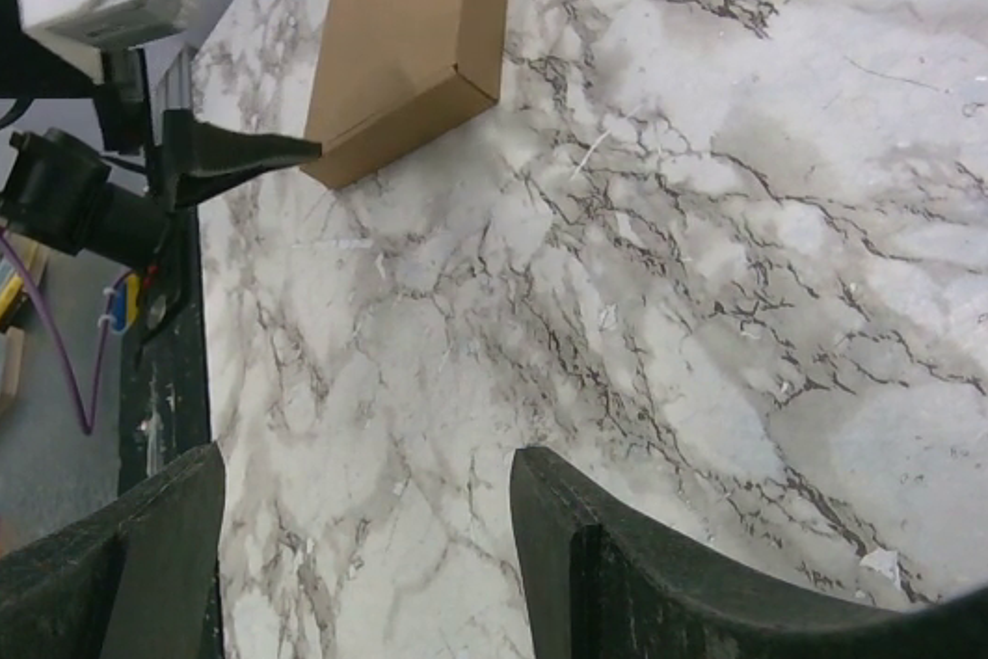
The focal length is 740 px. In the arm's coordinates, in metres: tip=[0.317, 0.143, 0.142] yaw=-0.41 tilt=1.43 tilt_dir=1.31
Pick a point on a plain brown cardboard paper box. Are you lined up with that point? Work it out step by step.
Plain brown cardboard paper box: at (410, 58)
Going straight down, the gripper lands at: (673, 562)
Gap right in the image ≈ -0.075 m
Gap up in the image ≈ 0.268 m
Image right, in the arm's axes = (cos(yaw), sin(yaw)) = (cos(-0.41), sin(-0.41)) = (0.917, -0.399)
Image up, in the arm's axes = (-sin(yaw), cos(yaw)) = (0.399, 0.917)
Move = gap right × image right + gap up × image up = -0.075 × (0.917, -0.399) + 0.268 × (0.399, 0.917) = (0.038, 0.276) m
Target = tip + move = (0.317, 0.143) + (0.038, 0.276) = (0.355, 0.419) m
Length of the move = √(0.038² + 0.276²) = 0.279 m
Lined up (within 0.02 m)? 0.279 ≥ 0.02, so no
